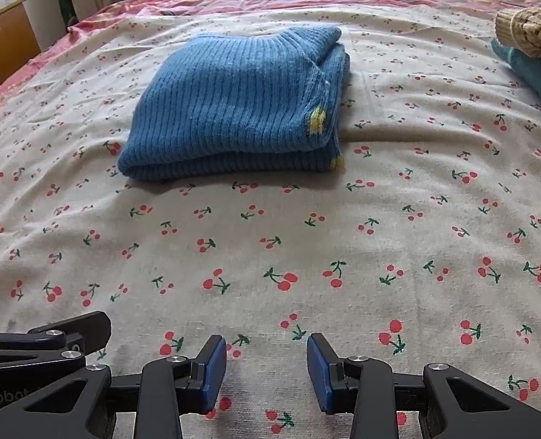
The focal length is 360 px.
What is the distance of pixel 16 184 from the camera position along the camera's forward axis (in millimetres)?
326

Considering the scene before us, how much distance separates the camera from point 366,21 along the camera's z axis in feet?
1.749

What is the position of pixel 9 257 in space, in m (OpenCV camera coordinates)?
(-0.206, 0.025, 0.236)

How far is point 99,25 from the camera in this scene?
3.194ft

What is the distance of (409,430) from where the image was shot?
0.119 metres

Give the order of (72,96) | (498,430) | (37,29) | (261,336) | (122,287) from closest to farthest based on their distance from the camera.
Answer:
(498,430) < (261,336) < (122,287) < (72,96) < (37,29)

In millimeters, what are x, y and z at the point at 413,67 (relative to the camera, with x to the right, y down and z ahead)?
(164, -179, 380)

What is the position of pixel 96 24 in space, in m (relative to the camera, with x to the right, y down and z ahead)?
(-0.560, -0.655, 0.990)

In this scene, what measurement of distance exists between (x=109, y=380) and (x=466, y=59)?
20.11 inches

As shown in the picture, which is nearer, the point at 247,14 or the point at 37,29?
the point at 247,14

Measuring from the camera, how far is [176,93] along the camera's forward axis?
0.918ft

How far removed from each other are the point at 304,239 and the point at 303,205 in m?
0.030

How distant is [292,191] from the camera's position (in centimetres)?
25.2

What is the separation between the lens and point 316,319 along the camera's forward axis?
18.2 centimetres

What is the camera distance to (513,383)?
139 mm

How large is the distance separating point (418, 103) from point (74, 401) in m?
0.338

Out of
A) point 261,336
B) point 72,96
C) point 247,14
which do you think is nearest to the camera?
point 261,336

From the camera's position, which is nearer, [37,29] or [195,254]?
[195,254]

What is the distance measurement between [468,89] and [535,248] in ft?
0.636

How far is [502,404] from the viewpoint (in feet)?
0.201

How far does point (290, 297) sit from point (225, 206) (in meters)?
0.089

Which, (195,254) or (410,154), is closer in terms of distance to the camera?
(195,254)

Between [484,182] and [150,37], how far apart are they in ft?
2.139
